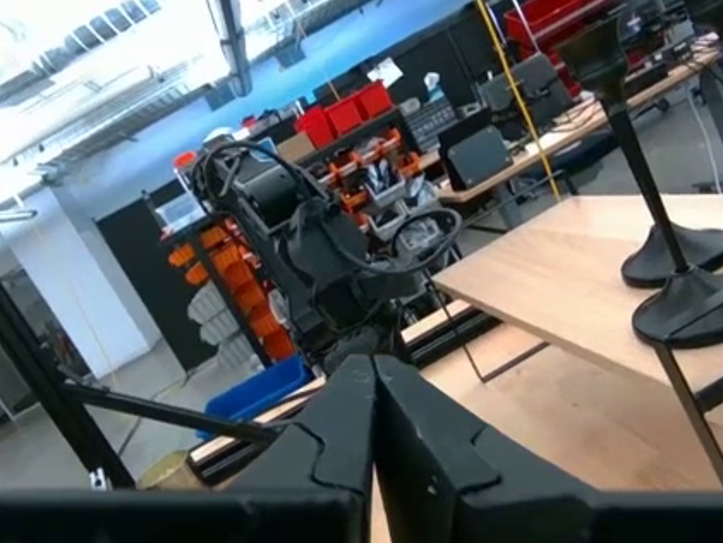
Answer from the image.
What distance separates the surface at <354, 145> from the camera?
[1] 1.65 m
[2] 2.42 m
[3] 1.12 m
[2] 2.42 m
If I'm looking through this camera, how far away is the surface at <19, 277>?
[1] 28.23 m
[2] 7.86 m
[3] 14.89 m
[4] 4.15 m
[4] 4.15 m
Need depth of the surface at <411, 95> from the camera.
[1] 4.24 m
[2] 2.35 m
[3] 1.30 m
[1] 4.24 m
what's the real distance the surface at <103, 203> to the surface at <19, 277>
[1] 0.45 m
[2] 0.89 m
[2] 0.89 m
If I'm looking through this camera, how far away is the surface at <71, 337>?
[1] 4.24 m
[2] 2.05 m
[3] 8.76 m
[1] 4.24 m
